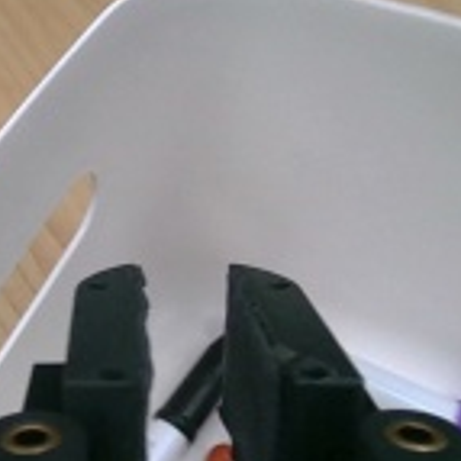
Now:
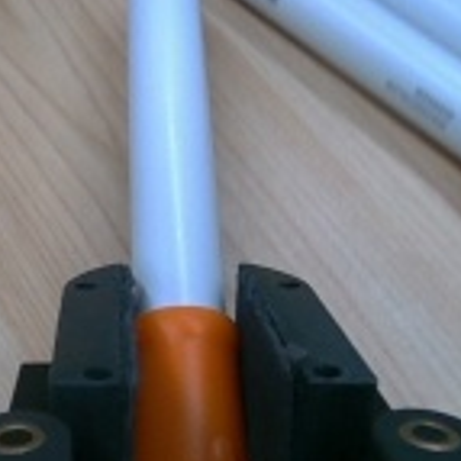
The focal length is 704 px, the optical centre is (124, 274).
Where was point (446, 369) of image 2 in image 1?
out of view
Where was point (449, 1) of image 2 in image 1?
out of view
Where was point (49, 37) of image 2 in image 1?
out of view
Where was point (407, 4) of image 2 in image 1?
out of view
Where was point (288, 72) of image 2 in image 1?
out of view
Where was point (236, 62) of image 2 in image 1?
out of view
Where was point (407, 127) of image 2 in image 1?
out of view
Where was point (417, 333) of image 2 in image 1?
out of view
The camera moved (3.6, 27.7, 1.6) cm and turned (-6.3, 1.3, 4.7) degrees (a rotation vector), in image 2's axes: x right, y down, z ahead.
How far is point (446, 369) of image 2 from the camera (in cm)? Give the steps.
In image 1: out of view, so can't triangulate
Depth by eye ~ 12.6 cm
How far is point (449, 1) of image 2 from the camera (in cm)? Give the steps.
In image 1: out of view, so can't triangulate
Depth by eye ~ 14.4 cm
